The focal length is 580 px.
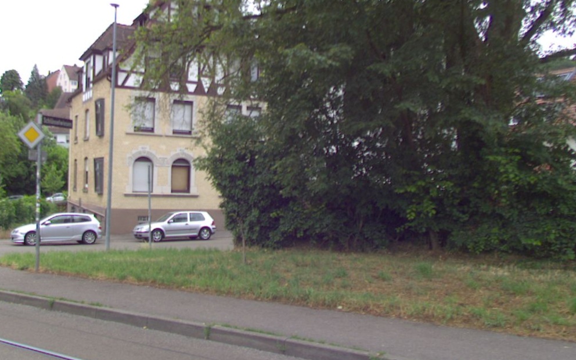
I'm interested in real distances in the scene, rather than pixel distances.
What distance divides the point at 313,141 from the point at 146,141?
2039cm

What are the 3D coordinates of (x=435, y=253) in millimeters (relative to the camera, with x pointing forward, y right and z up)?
(11946, 2819, -1401)

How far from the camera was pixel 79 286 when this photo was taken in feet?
31.5

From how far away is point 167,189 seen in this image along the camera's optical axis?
3104 cm

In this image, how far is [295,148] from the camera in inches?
503

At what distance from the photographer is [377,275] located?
29.3 feet

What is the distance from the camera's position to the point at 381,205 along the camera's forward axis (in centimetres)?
1254

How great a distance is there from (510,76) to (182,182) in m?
23.1

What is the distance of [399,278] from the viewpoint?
865cm

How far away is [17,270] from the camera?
1149 cm

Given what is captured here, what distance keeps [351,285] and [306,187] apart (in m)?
4.70

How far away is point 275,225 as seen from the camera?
44.7 feet

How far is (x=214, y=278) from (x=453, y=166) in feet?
16.4

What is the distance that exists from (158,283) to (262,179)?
14.3ft

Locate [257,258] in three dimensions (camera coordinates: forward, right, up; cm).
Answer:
(1148, -63, -152)

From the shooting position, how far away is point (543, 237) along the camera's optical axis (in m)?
11.1

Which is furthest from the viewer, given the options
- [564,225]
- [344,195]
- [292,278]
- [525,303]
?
[344,195]

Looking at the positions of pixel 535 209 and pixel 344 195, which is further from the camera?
pixel 344 195

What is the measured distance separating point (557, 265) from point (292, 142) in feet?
17.1

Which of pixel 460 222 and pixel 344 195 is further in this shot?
pixel 344 195

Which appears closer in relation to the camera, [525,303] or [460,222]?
[525,303]

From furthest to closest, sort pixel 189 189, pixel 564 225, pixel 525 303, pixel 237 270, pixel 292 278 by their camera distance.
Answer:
pixel 189 189
pixel 564 225
pixel 237 270
pixel 292 278
pixel 525 303

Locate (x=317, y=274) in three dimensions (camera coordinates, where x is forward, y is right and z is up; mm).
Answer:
(9056, 433, -1409)
